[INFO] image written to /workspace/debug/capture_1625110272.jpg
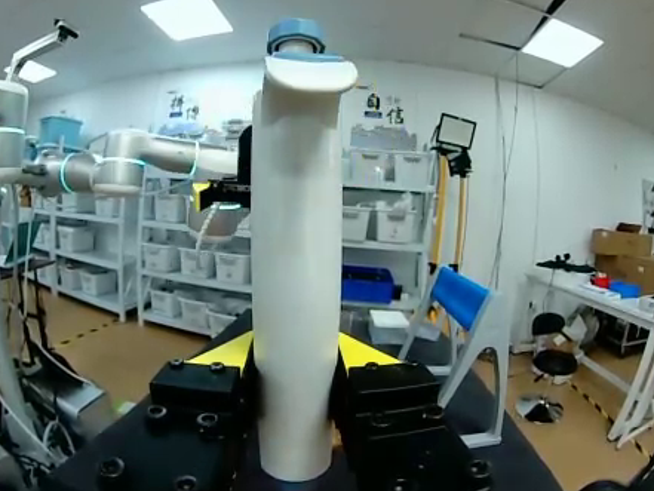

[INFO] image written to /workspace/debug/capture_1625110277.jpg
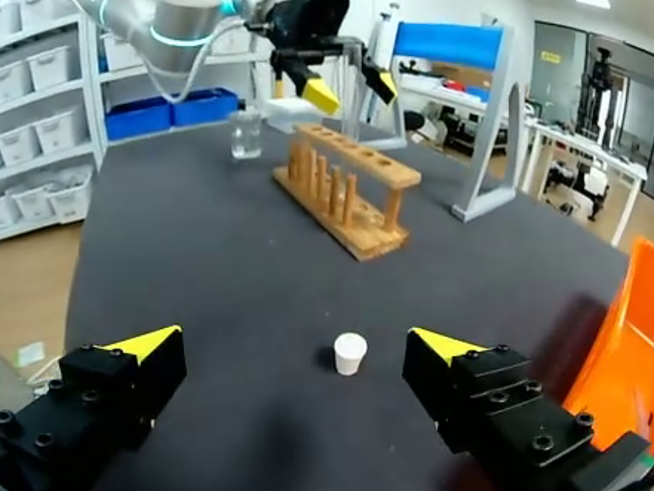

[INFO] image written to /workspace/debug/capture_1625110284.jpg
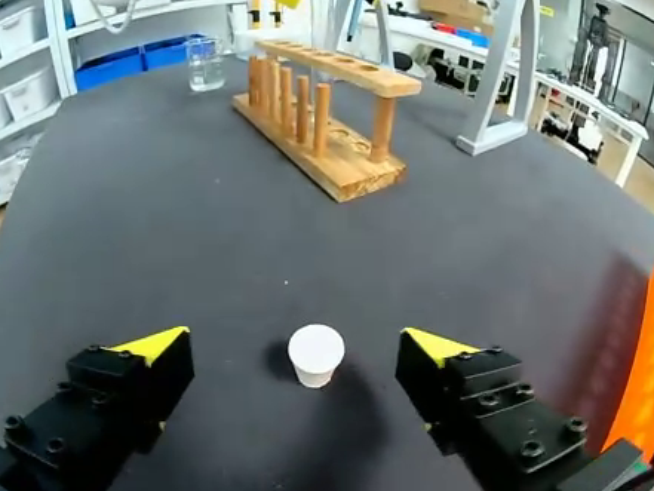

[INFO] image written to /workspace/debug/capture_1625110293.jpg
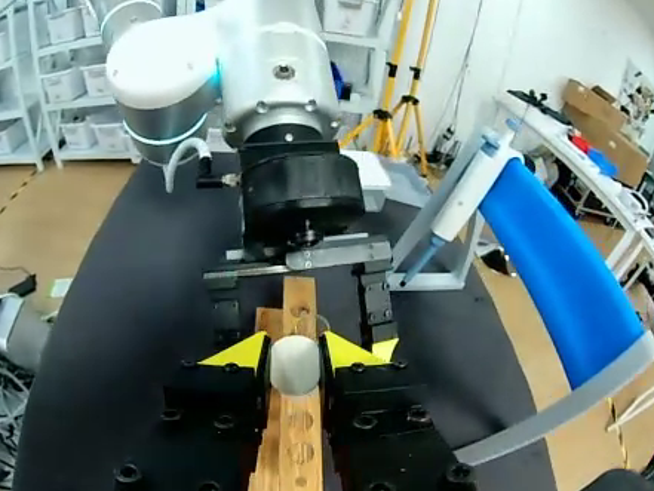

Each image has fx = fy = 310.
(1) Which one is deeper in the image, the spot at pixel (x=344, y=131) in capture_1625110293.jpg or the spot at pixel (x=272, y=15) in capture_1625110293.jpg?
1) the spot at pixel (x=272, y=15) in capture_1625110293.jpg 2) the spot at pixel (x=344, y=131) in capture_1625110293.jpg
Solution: 2
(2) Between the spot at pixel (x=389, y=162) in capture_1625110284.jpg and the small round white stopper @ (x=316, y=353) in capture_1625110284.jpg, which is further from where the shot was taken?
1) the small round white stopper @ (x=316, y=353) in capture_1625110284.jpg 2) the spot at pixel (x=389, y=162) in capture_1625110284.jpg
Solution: 2
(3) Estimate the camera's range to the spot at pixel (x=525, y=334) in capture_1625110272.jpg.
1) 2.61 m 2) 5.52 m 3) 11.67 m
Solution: 1
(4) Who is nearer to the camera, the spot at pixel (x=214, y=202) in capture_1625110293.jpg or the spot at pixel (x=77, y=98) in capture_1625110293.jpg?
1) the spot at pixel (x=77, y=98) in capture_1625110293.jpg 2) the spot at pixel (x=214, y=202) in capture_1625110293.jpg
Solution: 2
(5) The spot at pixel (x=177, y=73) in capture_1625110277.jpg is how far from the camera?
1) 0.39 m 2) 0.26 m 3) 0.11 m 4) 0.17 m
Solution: 1
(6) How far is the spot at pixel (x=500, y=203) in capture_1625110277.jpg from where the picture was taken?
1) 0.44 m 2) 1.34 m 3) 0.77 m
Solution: 1
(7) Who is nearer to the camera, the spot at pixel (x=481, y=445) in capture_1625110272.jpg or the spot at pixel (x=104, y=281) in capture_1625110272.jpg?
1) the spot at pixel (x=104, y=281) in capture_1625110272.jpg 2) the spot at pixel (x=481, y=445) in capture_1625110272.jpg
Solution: 2
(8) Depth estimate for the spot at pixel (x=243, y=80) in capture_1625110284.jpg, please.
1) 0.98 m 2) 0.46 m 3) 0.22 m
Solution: 2
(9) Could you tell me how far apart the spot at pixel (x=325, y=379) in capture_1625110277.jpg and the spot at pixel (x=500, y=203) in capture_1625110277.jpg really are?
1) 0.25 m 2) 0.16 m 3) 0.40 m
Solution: 3
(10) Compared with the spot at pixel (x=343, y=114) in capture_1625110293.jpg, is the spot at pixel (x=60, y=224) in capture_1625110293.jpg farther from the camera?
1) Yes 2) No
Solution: 2
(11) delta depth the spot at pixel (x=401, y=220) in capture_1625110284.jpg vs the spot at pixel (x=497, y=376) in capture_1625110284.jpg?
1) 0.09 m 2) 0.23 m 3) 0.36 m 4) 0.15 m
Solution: 4
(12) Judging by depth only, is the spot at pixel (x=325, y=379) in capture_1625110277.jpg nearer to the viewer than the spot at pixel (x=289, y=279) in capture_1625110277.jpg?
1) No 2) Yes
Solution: 2
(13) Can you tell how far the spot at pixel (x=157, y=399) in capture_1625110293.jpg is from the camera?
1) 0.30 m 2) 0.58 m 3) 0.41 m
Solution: 1
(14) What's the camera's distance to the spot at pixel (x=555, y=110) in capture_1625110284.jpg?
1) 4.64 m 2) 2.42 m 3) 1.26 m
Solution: 2
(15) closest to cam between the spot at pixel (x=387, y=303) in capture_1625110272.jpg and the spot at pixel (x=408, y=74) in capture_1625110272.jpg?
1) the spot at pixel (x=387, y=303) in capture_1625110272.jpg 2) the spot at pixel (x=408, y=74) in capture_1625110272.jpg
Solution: 1
